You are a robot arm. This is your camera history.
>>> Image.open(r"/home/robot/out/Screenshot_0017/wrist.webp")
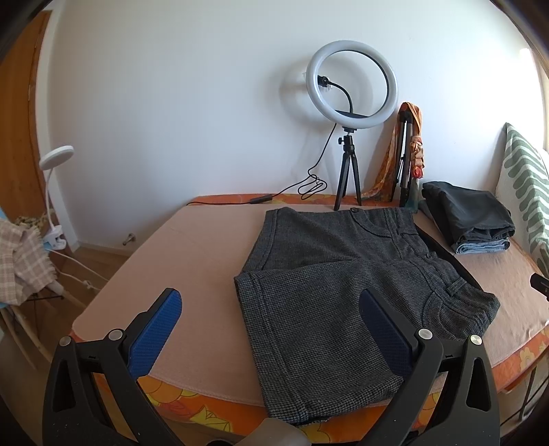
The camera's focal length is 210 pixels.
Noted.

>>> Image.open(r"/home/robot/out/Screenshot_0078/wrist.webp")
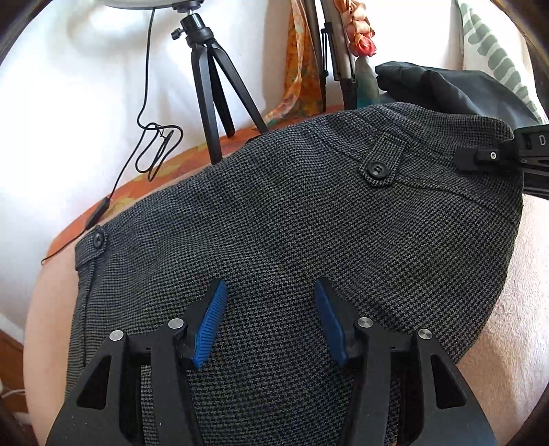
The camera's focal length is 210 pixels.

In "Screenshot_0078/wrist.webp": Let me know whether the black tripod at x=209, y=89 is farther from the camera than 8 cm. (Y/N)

Y

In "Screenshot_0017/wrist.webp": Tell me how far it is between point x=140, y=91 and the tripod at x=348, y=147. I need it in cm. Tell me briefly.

About 75.1 cm apart.

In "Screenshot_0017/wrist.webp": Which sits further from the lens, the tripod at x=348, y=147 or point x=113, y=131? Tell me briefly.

Point x=113, y=131, it's more distant.

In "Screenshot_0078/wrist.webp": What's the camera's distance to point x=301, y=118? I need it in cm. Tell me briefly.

Around 31.3 cm.

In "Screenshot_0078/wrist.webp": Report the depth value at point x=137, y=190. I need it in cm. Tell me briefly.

Somewhere near 27.9 cm.

